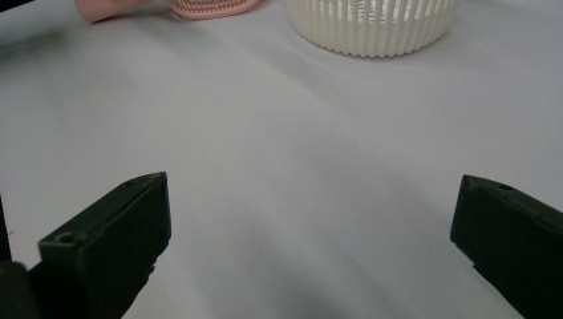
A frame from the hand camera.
Input: The basket seen at x=371, y=23 and point x=55, y=24: distance? A rough figure will do. Don't use digits.
Output: sixteen inches
Input: What's the depth to the basket seen at x=371, y=23? A rough figure will do. Don't use digits.
Output: eight inches
Input: How much farther into the scene does point x=298, y=84 lie than point x=482, y=202? A rough figure will do. Don't use digits.
Output: six inches
Input: What is the Euclidean distance between point x=105, y=132 and point x=323, y=77? A rough figure will do. Don't use digits.
Output: seven inches
